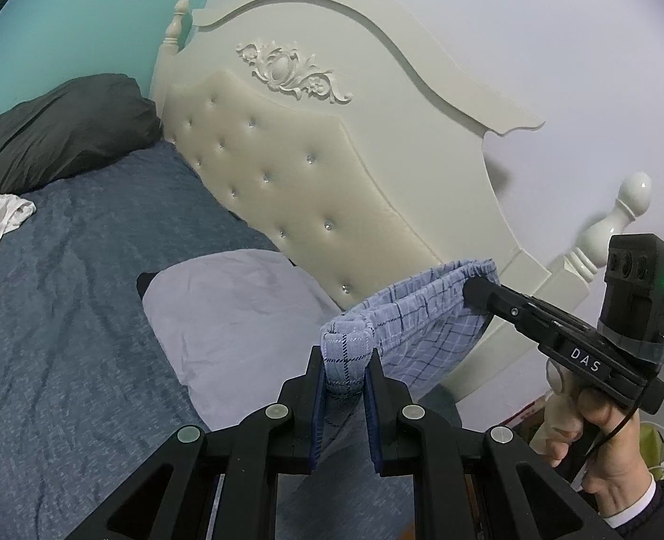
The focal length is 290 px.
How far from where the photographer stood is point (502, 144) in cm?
41.2

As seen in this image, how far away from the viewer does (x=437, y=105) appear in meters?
0.389

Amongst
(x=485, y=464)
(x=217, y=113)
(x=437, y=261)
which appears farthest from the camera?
(x=217, y=113)

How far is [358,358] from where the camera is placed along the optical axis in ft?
0.353

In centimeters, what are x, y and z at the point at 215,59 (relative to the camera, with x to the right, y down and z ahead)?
(-33.4, -59.2, 61.5)

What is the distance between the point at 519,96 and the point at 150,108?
98.0cm

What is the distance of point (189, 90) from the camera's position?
0.699 m

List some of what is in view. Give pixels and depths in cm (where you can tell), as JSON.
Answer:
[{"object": "pale grey pillow", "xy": [229, 315], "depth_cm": 39.5}, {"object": "white wall", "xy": [555, 50]}, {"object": "cream tufted headboard", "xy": [295, 168], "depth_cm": 58.0}, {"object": "blue plaid shorts", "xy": [418, 315], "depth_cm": 14.9}, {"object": "blue bedsheet", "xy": [82, 324]}, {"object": "teal wall", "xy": [82, 12]}]

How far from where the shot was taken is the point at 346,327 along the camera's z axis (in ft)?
0.368

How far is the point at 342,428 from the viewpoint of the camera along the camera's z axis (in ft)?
0.369

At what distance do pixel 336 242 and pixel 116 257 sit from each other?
0.491 meters

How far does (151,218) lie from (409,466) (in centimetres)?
75.6

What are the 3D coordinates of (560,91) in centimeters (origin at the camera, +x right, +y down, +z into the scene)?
(36.0, -29.1, 29.1)

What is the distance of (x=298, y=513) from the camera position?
0.302 meters

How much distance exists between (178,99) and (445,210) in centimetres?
87.7

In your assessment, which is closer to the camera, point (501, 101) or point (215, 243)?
point (501, 101)

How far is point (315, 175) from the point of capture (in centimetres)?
55.7

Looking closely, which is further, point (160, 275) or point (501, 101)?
point (160, 275)
